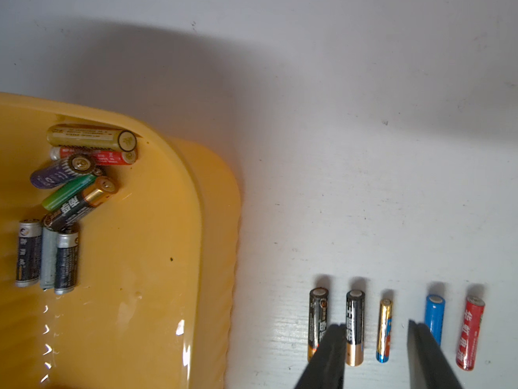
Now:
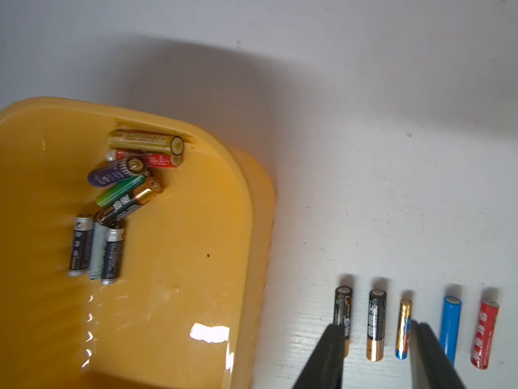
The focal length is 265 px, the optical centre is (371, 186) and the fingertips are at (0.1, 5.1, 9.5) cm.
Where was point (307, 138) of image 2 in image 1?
[274, 130]
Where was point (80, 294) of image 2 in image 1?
[33, 305]
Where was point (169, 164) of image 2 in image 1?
[121, 162]
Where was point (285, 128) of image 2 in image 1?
[249, 119]
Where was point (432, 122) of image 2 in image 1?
[410, 110]
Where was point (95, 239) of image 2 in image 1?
[45, 246]
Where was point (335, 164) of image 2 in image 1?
[306, 157]
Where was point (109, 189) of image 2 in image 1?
[57, 191]
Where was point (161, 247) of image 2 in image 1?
[120, 252]
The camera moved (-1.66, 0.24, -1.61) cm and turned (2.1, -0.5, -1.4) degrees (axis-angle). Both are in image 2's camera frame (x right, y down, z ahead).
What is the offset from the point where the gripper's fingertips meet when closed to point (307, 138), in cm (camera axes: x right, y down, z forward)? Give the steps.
In image 1: (274, 130)
Lens distortion: small
Corrected for the turn = (274, 130) rotated by (-2.1, 0.5, 1.4) degrees = (279, 138)
Parallax in x = 279 - 307 = -28 px
Pixels from centre = 279 - 371 = -92 px
Depth = (focal length × move right - pixels from centre × move ahead) / parallax = (265 × (-1.66) - (-92) × (-1.61)) / (-28) = (-439.9 - 148.12) / (-28) = -588.02 / (-28) = 21.0 cm
Right of the camera ≈ -5.1 cm
Down from the camera ≈ -3.6 cm
Offset = (right, down, depth) - fingertips = (-5.1, -3.6, 21.0) - (0.1, 5.1, 9.5) = (-5.2, -8.7, 11.5) cm
If I closed now, would that point be between the fingertips? no
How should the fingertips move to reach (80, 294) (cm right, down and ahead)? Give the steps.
In image 1: (33, 305)
Lens distortion: small
Corrected for the turn = (33, 305) rotated by (-2.1, 0.5, 1.4) degrees = (31, 307)
Parallax in x = 31 - 80 = -49 px
Pixels from centre = 31 - 371 = -340 px
Depth = (focal length × move right - pixels from centre × move ahead) / parallax = (265 × (-1.66) - (-340) × (-1.61)) / (-49) = (-439.9 - 547.4) / (-49) = -987.3 / (-49) = 20.1 cm
Right of the camera ≈ -22.2 cm
Down from the camera ≈ 7.6 cm
Offset = (right, down, depth) - fingertips = (-22.2, 7.6, 20.1) - (0.1, 5.1, 9.5) = (-22.3, 2.5, 10.6) cm
If I closed now, would that point be between the fingertips? no
